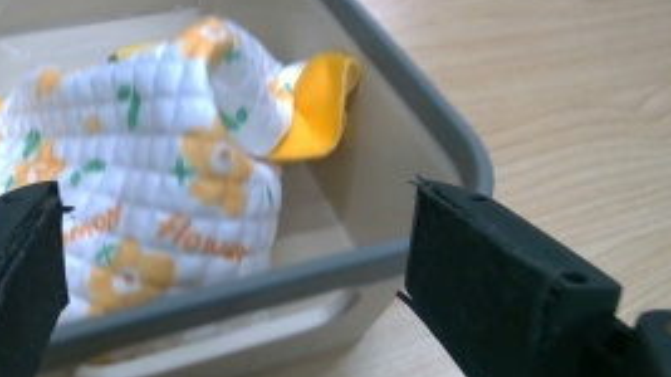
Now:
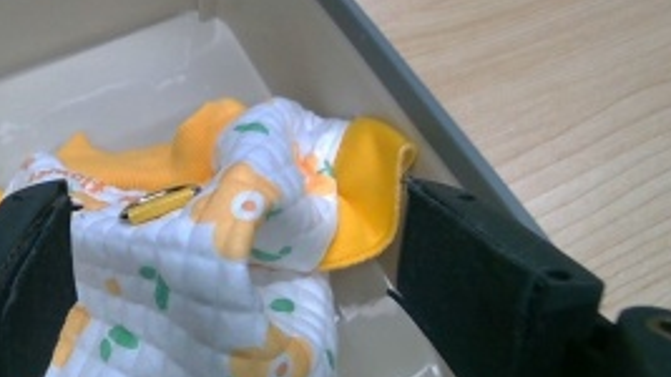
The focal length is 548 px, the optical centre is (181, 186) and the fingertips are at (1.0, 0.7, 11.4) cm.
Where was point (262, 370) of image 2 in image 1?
[208, 150]
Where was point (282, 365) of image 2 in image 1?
[225, 151]
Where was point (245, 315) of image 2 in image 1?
[200, 100]
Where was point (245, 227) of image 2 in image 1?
[207, 44]
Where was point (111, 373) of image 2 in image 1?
[78, 194]
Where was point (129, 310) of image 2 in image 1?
[103, 143]
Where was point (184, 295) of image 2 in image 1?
[152, 98]
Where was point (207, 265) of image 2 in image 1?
[174, 66]
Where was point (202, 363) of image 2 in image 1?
[159, 153]
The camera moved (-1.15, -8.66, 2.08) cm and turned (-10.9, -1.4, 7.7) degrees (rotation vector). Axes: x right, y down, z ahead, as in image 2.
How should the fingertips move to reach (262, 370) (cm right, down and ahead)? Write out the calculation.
In image 1: (208, 150)
Lens distortion: small
Without the rotation = (208, 150) rotated by (10.9, 1.4, -7.7) degrees = (210, 38)
Disparity in y = 38 − 370 = -332 px
Pixels from centre = 38 − 186 = -148 px
Depth = (focal length × move down − pixels from centre × move ahead) ÷ disparity = (548 × (-8.66) − (-148) × 2.08) ÷ (-332) = (-4745.68 − (-307.84)) ÷ (-332) = -4437.84 ÷ (-332) = 13.4 cm
Right of the camera = (x − centre x) × depth ÷ focal length = (262 − 181) × 13.4 ÷ 548 = 2.0 cm
Down from the camera = (y − centre y) × depth ÷ focal length = (370 − 186) × 13.4 ÷ 548 = 4.5 cm
Offset = (right, down, depth) − fingertips = (2.0, 4.5, 13.4) − (1.0, 0.7, 11.4) = (1.0, 3.8, 2.0) cm
Would the fingertips close on that exact spot? no
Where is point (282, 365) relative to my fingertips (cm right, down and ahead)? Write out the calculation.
In image 1: (225, 151)
Lens distortion: small
Without the rotation = (225, 151) rotated by (10.9, 1.4, -7.7) degrees = (228, 37)
Disparity in y = 37 − 365 = -328 px
Pixels from centre = 37 − 186 = -149 px
Depth = (focal length × move down − pixels from centre × move ahead) ÷ disparity = (548 × (-8.66) − (-149) × 2.08) ÷ (-328) = (-4745.68 − (-309.92)) ÷ (-328) = -4435.76 ÷ (-328) = 13.5 cm
Right of the camera = (x − centre x) × depth ÷ focal length = (282 − 181) × 13.5 ÷ 548 = 2.5 cm
Down from the camera = (y − centre y) × depth ÷ focal length = (365 − 186) × 13.5 ÷ 548 = 4.4 cm
Offset = (right, down, depth) − fingertips = (2.5, 4.4, 13.5) − (1.0, 0.7, 11.4) = (1.5, 3.7, 2.1) cm
Would the fingertips close on that exact spot? no
